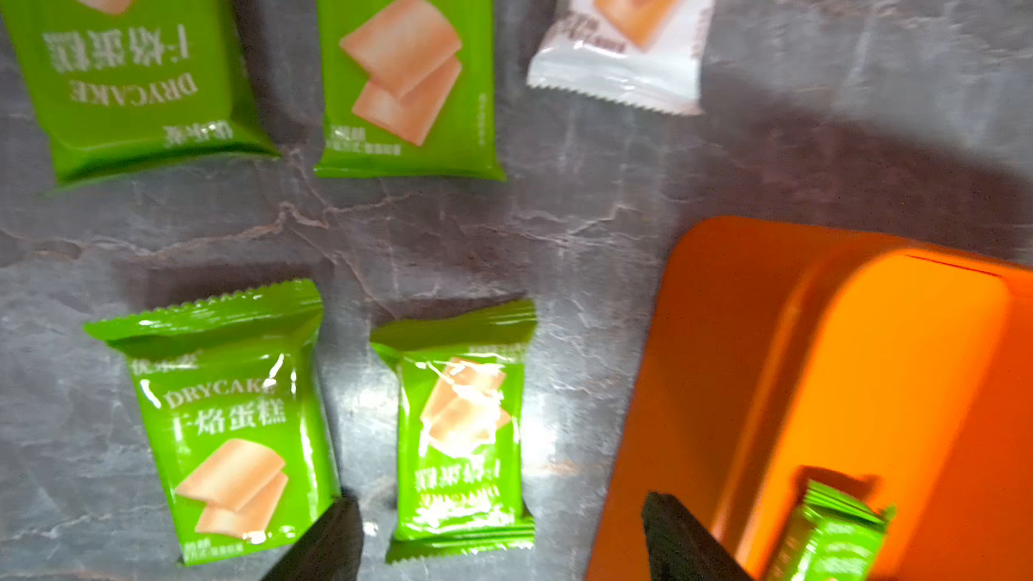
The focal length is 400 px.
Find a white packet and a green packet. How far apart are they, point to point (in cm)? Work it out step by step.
White packet: pixel (620, 50), depth ≈ 11.3 cm
Green packet: pixel (218, 356), depth ≈ 11.1 cm
Difference in the image plane ≈ 13.9 cm
Depth difference = 11.3 − 11.1 = 0.2 cm
Straight-line distance = √(difference in the image plane² + depth difference²) = √(13.9² + 0.2²) = 13.9 cm
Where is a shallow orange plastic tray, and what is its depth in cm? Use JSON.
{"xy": [869, 363], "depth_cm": 17.8}
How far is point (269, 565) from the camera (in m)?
0.146
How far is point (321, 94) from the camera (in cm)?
11.4
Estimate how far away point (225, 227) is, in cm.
11.8
